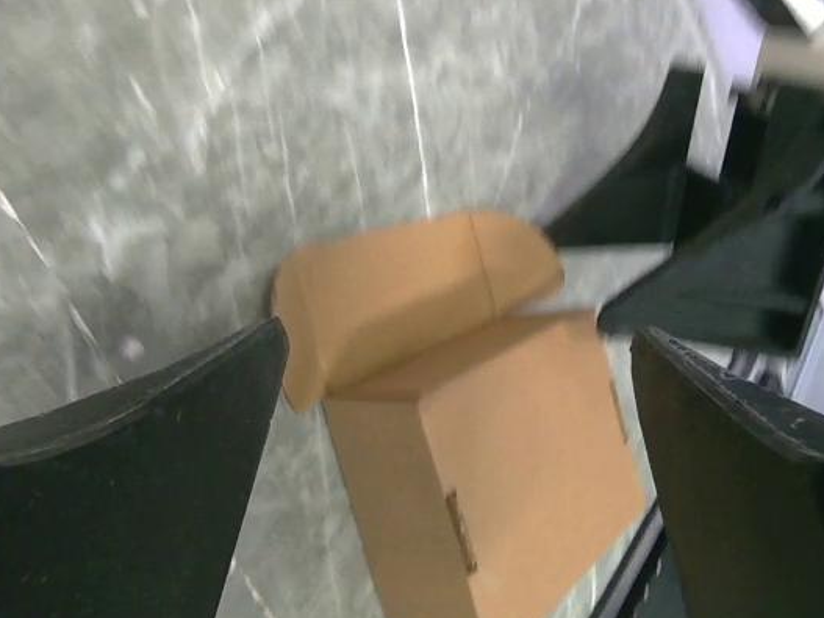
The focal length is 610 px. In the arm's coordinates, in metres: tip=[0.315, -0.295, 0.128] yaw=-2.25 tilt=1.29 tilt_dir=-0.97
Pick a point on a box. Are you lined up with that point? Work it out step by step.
Box: pixel (472, 413)
Spot straight below the gripper: (248, 372)
Offset right in the image: about 0.058 m
Offset up in the image: about -0.014 m
Image right, in the arm's axes = (cos(yaw), sin(yaw)) = (cos(-2.25), sin(-2.25)) = (-0.628, -0.778)
Image up, in the arm's axes = (-sin(yaw), cos(yaw)) = (0.778, -0.628)
Move = offset right * image right + offset up * image up = 0.058 * (-0.628, -0.778) + (-0.014) * (0.778, -0.628) = (-0.047, -0.036) m
New position = tip + move = (0.315, -0.295) + (-0.047, -0.036) = (0.268, -0.331) m
Length of the move = sqrt((-0.047)^2 + (-0.036)^2) = 0.059 m
Lined up (within 0.02 m)? 0.059 >= 0.02, so no
